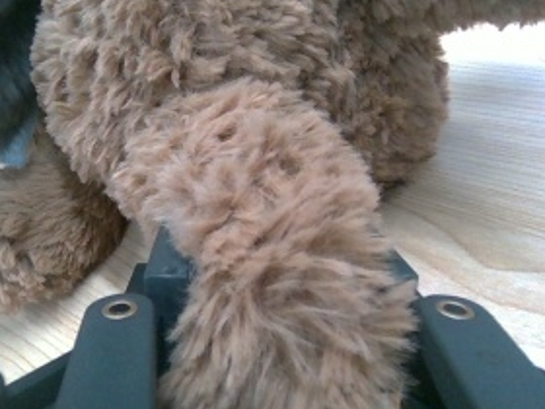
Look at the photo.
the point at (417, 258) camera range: 14 centimeters
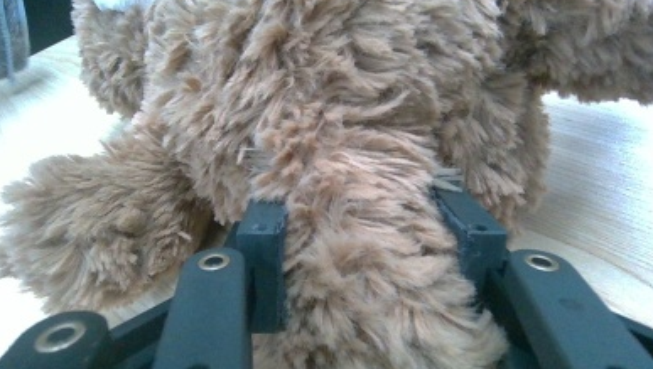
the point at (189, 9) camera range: 9 centimeters
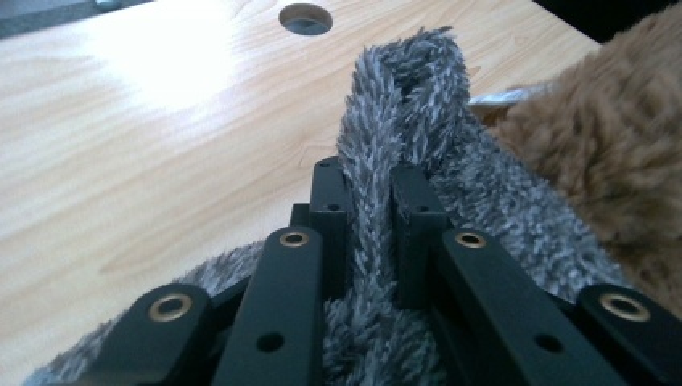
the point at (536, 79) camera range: 32 centimeters
